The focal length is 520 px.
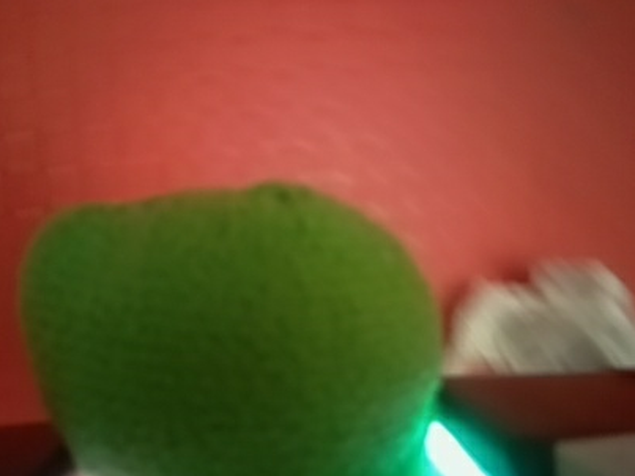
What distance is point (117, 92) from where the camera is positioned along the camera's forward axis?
0.114 metres

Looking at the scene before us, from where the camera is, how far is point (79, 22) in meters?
0.112

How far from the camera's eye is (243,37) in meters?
0.119

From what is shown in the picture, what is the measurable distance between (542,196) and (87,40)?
115 mm

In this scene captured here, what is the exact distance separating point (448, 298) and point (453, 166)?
0.105ft

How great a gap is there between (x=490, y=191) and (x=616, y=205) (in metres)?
0.036

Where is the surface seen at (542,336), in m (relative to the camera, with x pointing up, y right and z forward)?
(-0.022, 0.050, 0.116)

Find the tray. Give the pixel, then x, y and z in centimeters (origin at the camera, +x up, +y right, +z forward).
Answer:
(267,60), at (4.1, -1.1, 12.0)

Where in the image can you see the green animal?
[235,360]

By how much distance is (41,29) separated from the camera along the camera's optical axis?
0.110 metres

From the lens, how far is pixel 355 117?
125 millimetres

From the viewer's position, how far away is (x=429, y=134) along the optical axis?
128 mm

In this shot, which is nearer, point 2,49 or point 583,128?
point 2,49

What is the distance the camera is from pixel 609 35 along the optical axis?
137 millimetres

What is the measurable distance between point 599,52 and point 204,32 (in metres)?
0.099

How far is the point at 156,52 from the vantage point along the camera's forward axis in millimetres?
115

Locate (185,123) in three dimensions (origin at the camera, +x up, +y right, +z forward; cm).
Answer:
(2.6, -3.0, 11.7)
